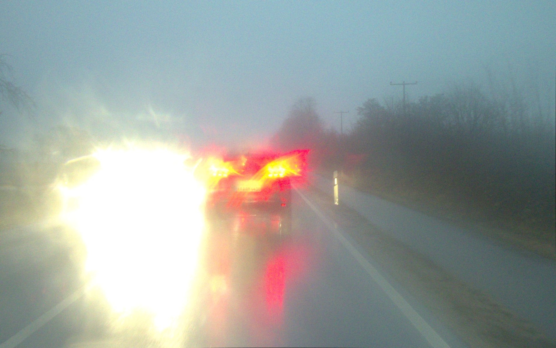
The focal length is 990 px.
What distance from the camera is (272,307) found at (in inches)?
736

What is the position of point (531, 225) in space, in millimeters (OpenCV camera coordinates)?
(5534, 1184, 21488)

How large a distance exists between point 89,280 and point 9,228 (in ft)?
42.5

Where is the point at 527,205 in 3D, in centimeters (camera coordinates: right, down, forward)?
(632, 88, 2499)

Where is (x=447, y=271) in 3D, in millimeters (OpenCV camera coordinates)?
(2454, 1433, 14189)

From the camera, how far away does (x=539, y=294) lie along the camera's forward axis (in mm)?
12229

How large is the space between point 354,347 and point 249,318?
430 inches

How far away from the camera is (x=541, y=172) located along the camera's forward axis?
24.4 meters

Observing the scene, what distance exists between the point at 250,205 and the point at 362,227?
403cm

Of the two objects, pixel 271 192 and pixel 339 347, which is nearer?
pixel 339 347

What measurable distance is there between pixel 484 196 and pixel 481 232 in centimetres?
648

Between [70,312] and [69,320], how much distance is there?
0.45 metres

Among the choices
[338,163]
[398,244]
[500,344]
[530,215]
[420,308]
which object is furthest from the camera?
[338,163]

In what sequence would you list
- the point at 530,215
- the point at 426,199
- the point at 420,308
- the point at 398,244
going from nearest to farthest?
the point at 420,308
the point at 398,244
the point at 530,215
the point at 426,199

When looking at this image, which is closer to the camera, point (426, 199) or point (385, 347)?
point (385, 347)

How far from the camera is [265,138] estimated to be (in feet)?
61.9

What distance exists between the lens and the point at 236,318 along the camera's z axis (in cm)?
1874

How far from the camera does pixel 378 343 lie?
788cm

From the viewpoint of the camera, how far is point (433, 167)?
43036 mm

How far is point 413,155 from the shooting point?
44510mm

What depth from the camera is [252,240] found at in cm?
1881

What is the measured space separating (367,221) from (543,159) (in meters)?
4.63

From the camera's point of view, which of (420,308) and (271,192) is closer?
(420,308)
